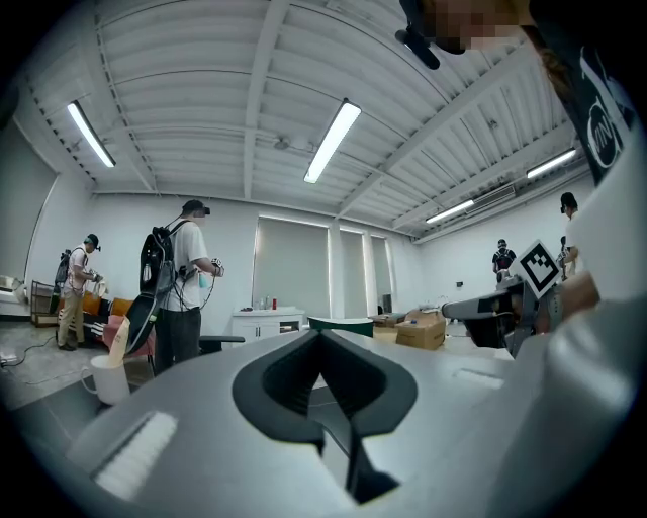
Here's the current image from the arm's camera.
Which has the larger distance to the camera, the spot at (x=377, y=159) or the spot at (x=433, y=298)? spot at (x=433, y=298)
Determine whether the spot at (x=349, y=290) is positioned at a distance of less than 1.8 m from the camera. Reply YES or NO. NO
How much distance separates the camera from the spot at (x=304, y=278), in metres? 3.13
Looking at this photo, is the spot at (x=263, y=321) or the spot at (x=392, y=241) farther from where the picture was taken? spot at (x=392, y=241)
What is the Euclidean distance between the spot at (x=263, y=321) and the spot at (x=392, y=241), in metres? 4.16
